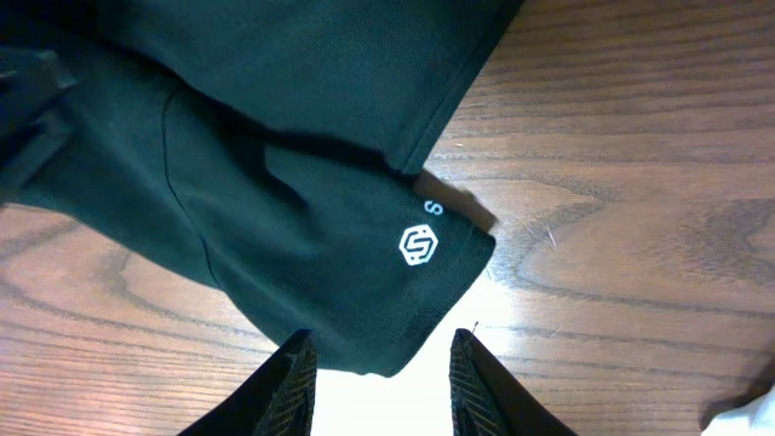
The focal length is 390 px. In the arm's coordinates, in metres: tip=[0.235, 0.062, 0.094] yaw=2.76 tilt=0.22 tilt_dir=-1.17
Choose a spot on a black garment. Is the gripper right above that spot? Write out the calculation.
Black garment: at (240, 185)
Where the gripper would land: (417, 236)
Offset right in the picture ~ -0.084 m
Offset up in the picture ~ 0.022 m
Picture right, in the arm's axes = (cos(yaw), sin(yaw)) = (cos(2.76), sin(2.76)) = (-0.928, 0.372)
Picture up, in the arm's axes = (-sin(yaw), cos(yaw)) = (-0.372, -0.928)
Move = offset right * picture right + offset up * picture up = -0.084 * (-0.928, 0.372) + 0.022 * (-0.372, -0.928) = (0.070, -0.052) m
Goal = tip + move = (0.235, 0.062) + (0.070, -0.052) = (0.305, 0.010) m
Distance to move = sqrt(0.070**2 + (-0.052)**2) = 0.087 m
Lined up (within 0.02 m)? 0.087 >= 0.02, so no
